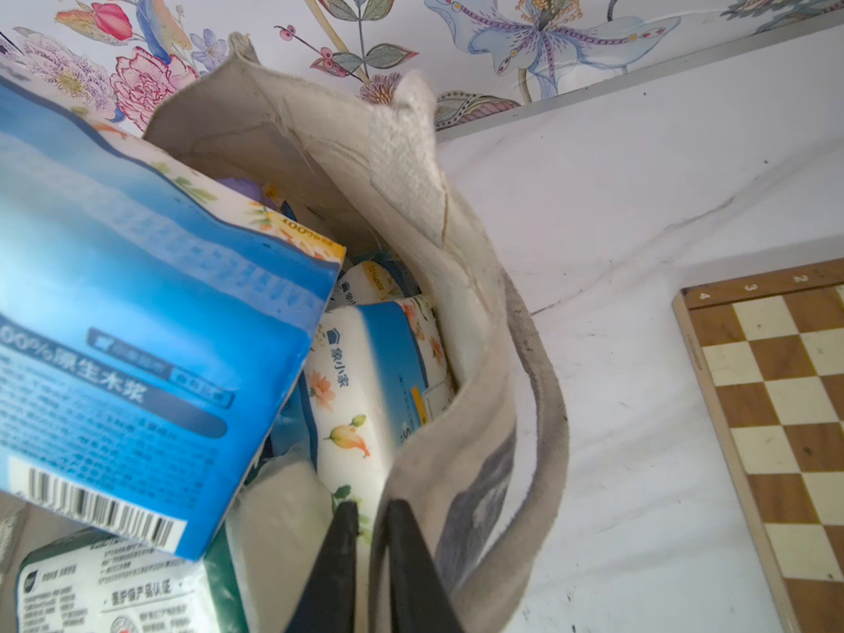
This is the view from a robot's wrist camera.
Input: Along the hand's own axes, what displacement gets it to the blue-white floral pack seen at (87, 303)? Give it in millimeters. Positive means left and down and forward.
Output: 66, -51, 15
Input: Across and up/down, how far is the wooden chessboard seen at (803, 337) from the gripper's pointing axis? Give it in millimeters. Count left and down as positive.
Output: -278, 34
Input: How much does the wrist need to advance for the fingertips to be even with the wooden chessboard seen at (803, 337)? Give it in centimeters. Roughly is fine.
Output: 15
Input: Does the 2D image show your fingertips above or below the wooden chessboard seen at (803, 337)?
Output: Below.
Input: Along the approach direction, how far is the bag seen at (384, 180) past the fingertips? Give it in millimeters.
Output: 74
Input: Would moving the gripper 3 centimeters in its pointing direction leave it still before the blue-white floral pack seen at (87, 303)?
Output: No.
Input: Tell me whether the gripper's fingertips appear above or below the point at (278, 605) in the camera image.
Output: Above.
